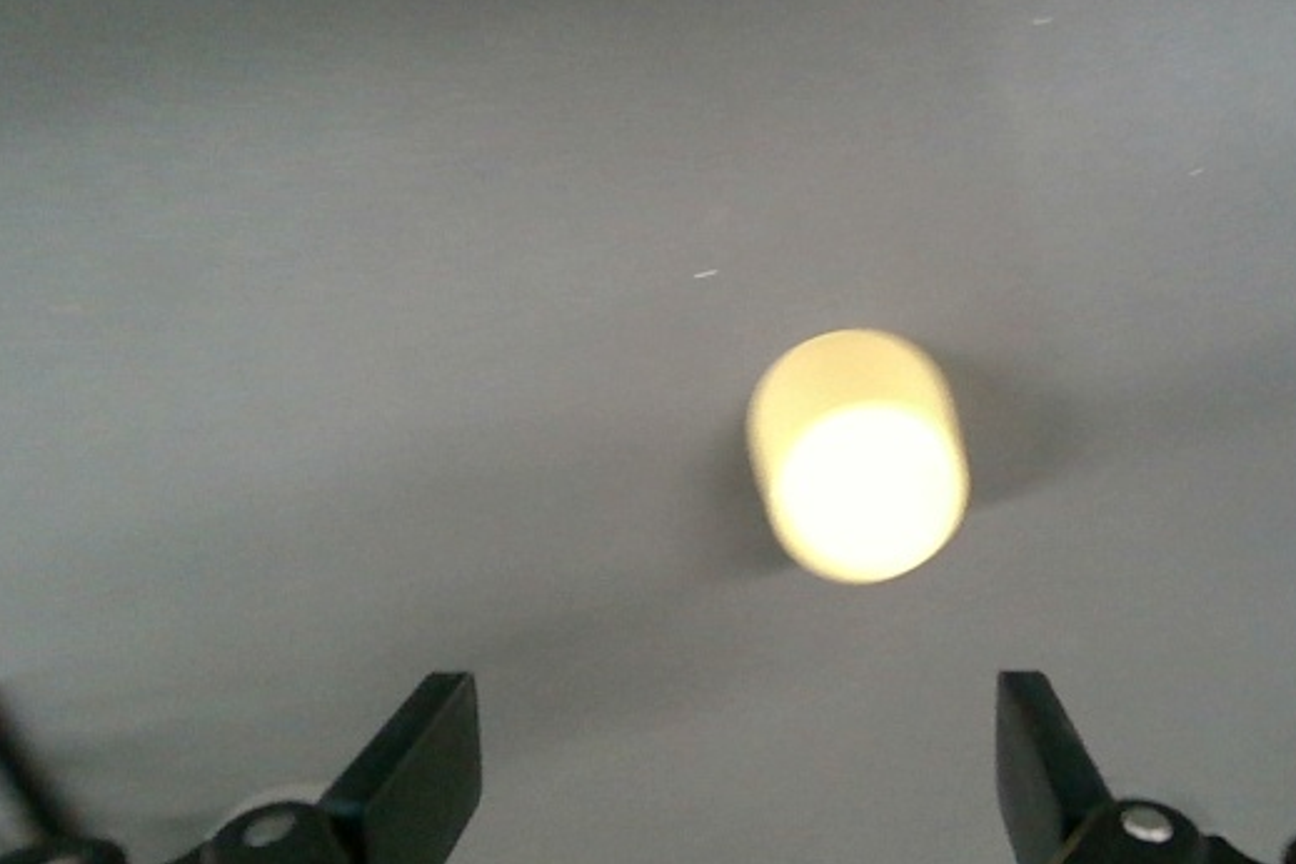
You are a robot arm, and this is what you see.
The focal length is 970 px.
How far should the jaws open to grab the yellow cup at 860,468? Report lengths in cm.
Approximately 6.7 centimeters.

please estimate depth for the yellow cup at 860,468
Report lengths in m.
0.290 meters or so.

